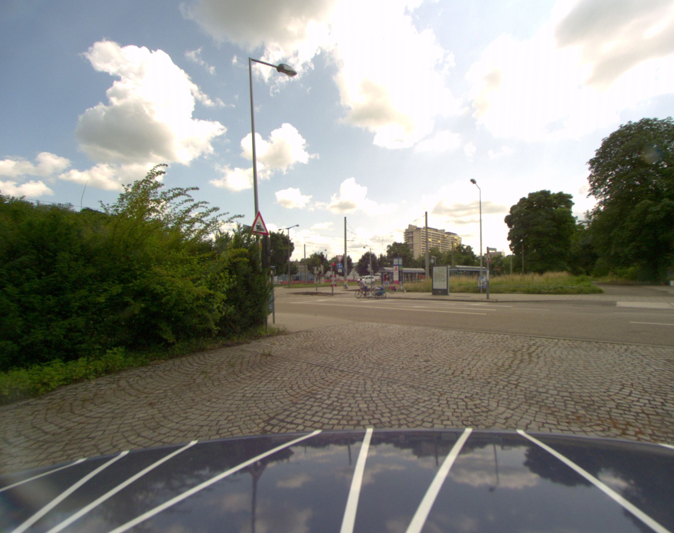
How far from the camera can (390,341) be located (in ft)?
24.8

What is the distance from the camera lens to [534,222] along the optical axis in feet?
183

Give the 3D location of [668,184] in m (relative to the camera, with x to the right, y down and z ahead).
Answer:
(29.97, -7.42, 23.50)

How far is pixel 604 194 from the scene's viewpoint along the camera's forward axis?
106ft

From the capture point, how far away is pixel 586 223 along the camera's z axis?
46.7 meters

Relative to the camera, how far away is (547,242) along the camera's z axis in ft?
179

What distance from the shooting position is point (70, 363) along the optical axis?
5355 millimetres

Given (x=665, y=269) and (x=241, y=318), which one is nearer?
(x=241, y=318)

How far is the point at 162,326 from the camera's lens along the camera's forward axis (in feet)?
21.6

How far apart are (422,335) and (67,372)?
7.43 meters

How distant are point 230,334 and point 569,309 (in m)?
16.1

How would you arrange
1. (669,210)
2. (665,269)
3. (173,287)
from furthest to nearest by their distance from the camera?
(665,269) → (669,210) → (173,287)

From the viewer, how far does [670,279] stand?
20763 millimetres

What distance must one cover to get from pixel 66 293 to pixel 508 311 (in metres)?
15.3

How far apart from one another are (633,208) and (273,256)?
57192 millimetres

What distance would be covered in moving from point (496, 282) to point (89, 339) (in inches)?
1231

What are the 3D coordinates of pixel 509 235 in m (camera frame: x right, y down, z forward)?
(39.68, -7.14, 63.24)

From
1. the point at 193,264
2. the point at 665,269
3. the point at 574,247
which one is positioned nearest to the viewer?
the point at 193,264

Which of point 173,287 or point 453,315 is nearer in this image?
point 173,287

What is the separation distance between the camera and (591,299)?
54.8 ft

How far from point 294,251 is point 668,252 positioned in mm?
57639

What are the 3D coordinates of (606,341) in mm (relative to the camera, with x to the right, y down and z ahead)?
(6810, 1883, 6531)

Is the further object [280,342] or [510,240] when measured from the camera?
[510,240]
